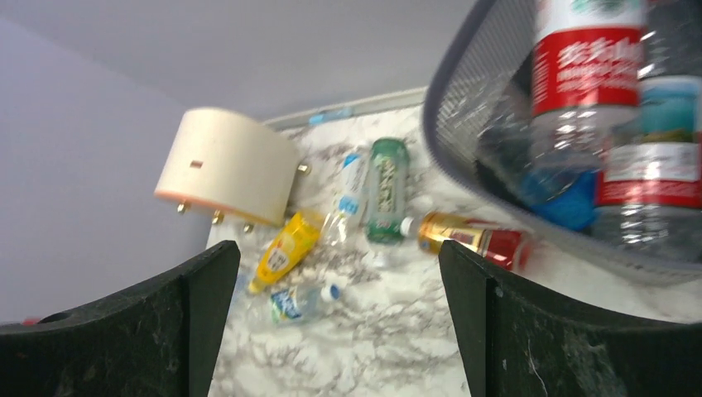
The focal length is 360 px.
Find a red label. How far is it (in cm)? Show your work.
Position in the image: (586, 58)
Endpoints: (583, 29), (588, 105)
Span in pixels = sqrt((588 - 583)^2 + (105 - 29)^2) = 76 px
Physical span: about 4.8 cm
Depth = focal length * physical span / span in pixels = 360 * 4.8 / 76 = 22.7 cm
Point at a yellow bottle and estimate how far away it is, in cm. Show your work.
Position in the image: (293, 243)
Endpoints: (272, 243), (297, 262)
Span in pixels = sqrt((297 - 272)^2 + (262 - 243)^2) = 31 px
Physical span: about 6.1 cm
Depth = focal length * physical span / span in pixels = 360 * 6.1 / 31 = 70.8 cm
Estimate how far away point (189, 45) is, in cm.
67.0
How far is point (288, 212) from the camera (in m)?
0.795
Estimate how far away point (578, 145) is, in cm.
23.6
